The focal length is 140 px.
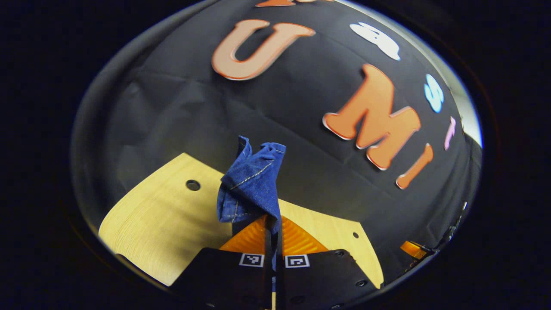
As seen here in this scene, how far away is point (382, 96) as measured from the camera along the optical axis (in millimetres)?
319

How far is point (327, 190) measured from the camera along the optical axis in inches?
22.62

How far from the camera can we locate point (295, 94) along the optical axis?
0.383 meters

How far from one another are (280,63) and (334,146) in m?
0.361

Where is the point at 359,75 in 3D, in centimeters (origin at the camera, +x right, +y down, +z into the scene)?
(27.6, -30.5, 30.8)

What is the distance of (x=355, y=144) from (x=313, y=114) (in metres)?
0.196

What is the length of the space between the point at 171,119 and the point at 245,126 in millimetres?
346

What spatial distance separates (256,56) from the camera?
0.311m

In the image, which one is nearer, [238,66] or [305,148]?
[238,66]

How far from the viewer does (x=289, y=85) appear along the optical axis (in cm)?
36.6

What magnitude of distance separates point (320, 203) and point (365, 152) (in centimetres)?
36.6

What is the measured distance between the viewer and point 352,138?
42.4cm

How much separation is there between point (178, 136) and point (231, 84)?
1.155 feet

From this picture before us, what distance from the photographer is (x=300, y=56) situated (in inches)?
11.69

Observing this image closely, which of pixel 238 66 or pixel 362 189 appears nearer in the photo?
pixel 238 66

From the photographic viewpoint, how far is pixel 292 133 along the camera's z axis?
45.4 cm

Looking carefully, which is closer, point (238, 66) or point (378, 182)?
point (238, 66)

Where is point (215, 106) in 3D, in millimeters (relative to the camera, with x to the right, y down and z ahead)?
(-212, -211, 429)

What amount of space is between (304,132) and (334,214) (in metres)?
0.596

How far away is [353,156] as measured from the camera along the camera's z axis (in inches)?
18.17

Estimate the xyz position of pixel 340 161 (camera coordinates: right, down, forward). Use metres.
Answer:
(0.248, 0.014, 0.485)
